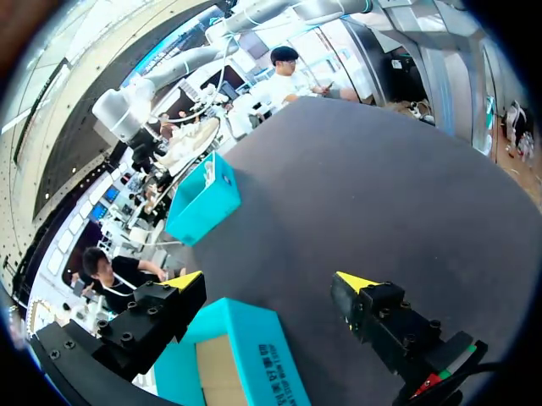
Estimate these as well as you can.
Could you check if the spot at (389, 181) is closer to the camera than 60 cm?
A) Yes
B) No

A

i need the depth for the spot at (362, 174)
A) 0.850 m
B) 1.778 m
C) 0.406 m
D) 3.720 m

C

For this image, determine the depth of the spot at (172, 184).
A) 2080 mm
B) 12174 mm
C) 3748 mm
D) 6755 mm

A

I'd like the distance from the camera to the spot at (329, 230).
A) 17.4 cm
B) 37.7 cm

B

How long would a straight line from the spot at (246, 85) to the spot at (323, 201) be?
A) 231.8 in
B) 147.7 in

A

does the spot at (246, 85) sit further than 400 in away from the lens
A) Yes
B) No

B

